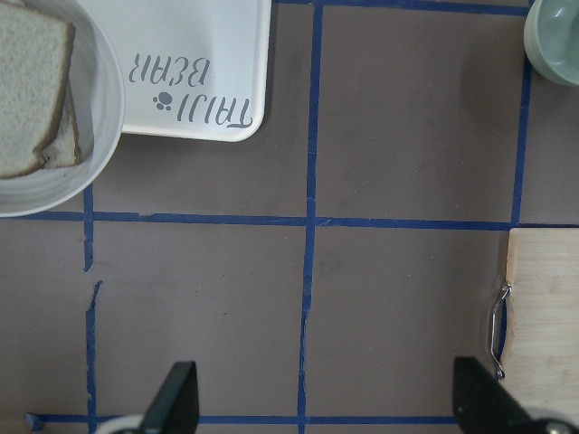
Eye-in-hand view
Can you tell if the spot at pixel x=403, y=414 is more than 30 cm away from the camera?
yes
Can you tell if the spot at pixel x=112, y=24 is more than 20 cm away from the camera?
yes
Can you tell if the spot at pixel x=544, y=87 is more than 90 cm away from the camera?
no
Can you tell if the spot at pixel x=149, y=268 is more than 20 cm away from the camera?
yes
